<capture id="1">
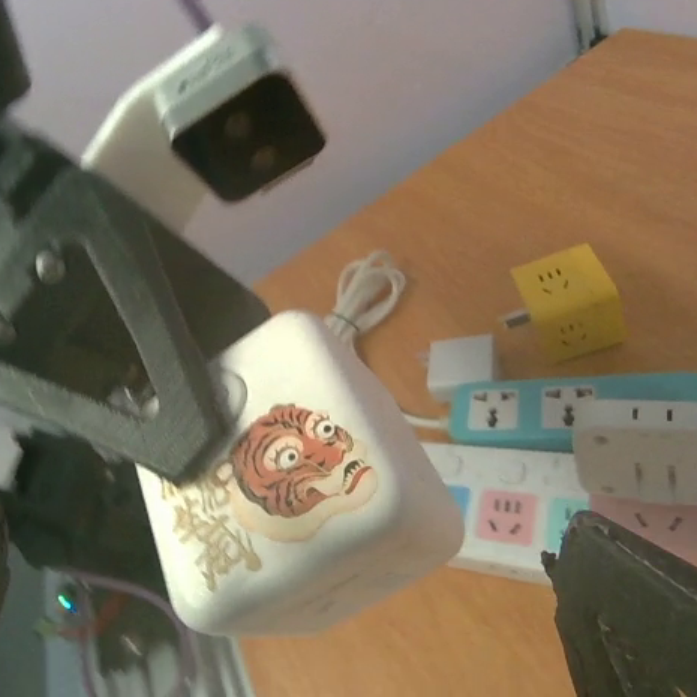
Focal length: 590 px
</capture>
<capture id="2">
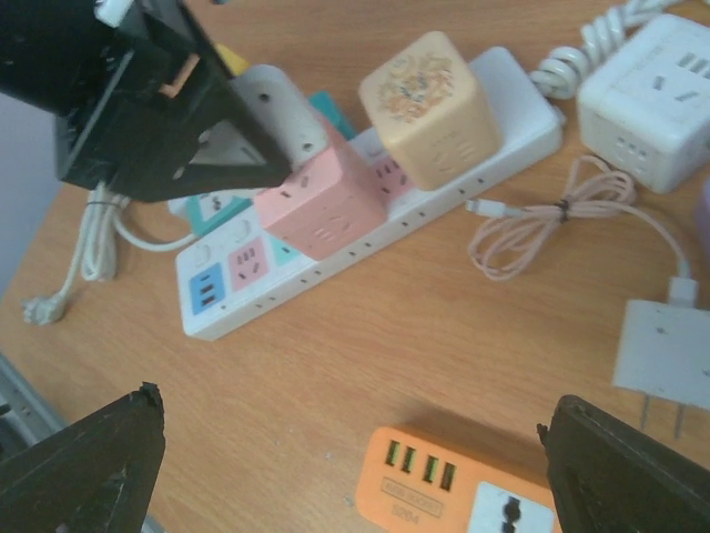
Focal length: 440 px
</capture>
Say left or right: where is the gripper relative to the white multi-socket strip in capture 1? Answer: left
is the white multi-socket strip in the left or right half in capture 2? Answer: left
